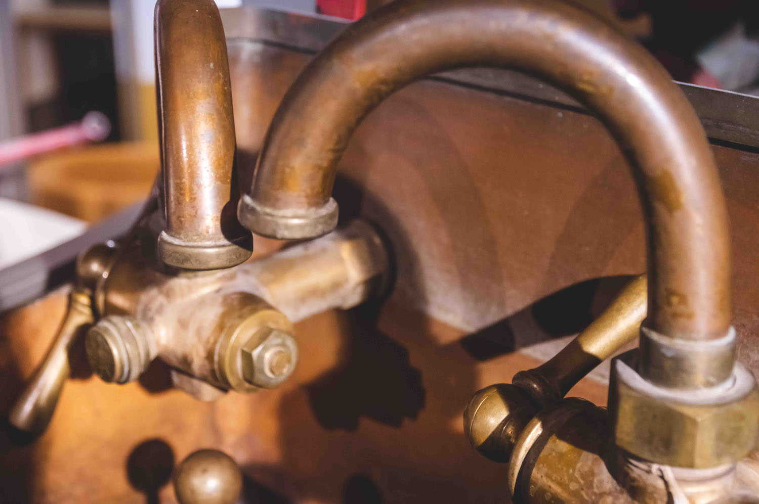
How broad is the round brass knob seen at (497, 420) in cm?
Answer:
about 2.1cm
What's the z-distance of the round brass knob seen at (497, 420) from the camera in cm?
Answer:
about 29.7cm
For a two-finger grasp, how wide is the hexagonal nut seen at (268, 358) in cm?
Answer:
about 2.0cm
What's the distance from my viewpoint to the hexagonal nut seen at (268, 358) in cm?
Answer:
about 34.5cm
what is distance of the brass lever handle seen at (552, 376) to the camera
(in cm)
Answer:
about 30.8cm
